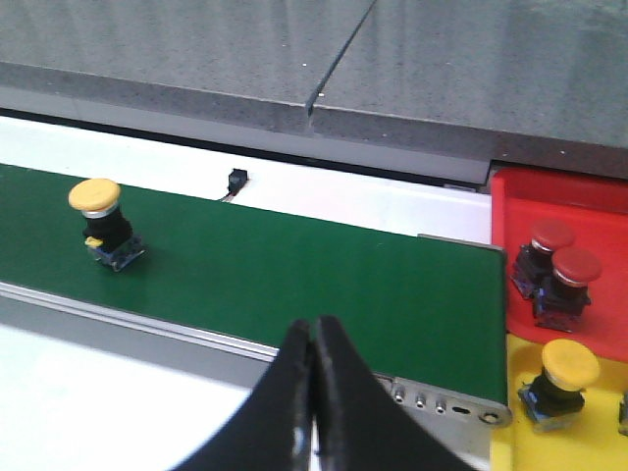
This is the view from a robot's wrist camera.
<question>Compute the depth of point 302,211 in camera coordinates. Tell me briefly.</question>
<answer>About 58.3 centimetres.</answer>
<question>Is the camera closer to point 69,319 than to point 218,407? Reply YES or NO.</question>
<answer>NO.</answer>
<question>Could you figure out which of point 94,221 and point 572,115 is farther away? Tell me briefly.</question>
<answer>Point 572,115, I'd say.</answer>
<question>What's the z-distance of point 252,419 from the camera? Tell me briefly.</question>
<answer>7.3 centimetres or so.</answer>
